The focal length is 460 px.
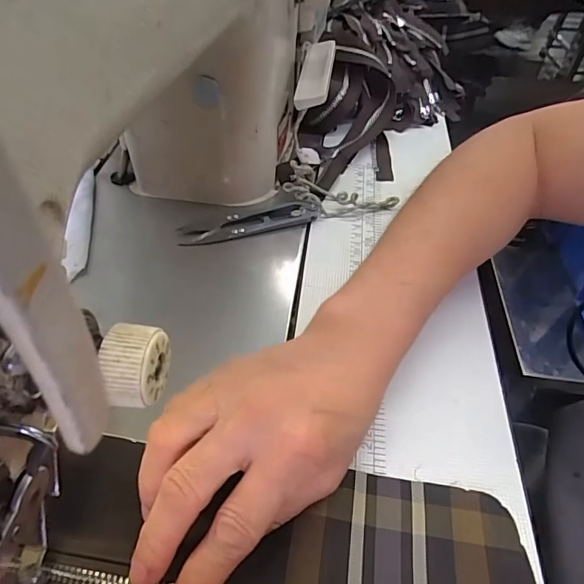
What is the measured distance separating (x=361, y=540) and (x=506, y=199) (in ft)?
0.667

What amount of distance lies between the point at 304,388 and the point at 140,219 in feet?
0.671

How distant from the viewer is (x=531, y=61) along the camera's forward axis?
2416mm

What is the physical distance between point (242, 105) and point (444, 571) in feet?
0.925

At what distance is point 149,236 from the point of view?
12.54 inches

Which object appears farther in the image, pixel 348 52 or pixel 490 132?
pixel 348 52

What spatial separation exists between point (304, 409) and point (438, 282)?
117mm

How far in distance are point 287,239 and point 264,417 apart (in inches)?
7.18

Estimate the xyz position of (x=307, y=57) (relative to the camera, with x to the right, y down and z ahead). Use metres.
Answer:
(0.013, -0.196, 0.385)

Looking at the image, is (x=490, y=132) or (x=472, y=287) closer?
(x=472, y=287)

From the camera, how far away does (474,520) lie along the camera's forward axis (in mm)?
208

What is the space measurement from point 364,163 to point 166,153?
17.1 centimetres

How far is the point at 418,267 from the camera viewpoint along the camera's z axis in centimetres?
25.1

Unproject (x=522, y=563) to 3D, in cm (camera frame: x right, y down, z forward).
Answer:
(9.8, 11.6, 19.7)

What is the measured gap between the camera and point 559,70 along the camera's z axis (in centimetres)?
235.4

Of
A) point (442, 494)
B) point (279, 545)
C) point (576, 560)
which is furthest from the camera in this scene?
point (576, 560)

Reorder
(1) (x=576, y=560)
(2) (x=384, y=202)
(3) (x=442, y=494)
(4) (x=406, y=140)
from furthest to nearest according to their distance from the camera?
(4) (x=406, y=140)
(2) (x=384, y=202)
(1) (x=576, y=560)
(3) (x=442, y=494)

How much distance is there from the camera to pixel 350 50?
46.1 centimetres

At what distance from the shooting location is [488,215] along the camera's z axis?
27.2 cm

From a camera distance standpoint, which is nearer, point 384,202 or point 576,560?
point 576,560

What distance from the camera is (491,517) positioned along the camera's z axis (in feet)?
0.686

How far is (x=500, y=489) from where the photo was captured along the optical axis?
0.218 meters

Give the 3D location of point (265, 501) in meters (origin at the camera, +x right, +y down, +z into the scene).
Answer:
(-0.010, 0.077, 0.169)
